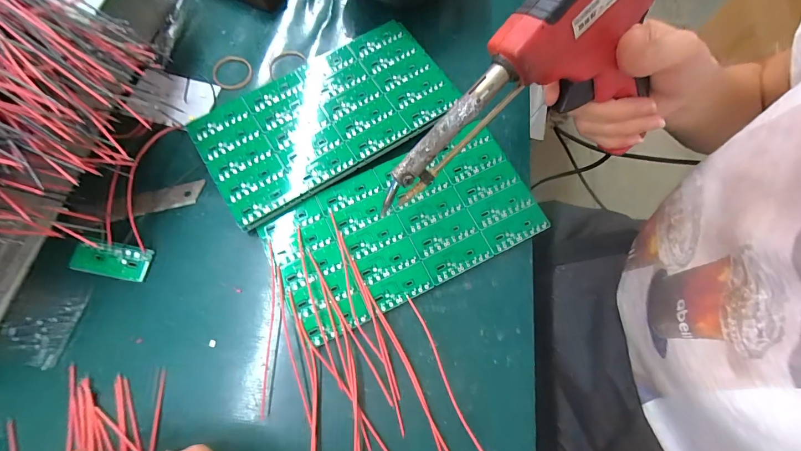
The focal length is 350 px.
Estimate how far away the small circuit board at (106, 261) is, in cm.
24.5
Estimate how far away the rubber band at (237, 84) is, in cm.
29.9
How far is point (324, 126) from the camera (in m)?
0.269
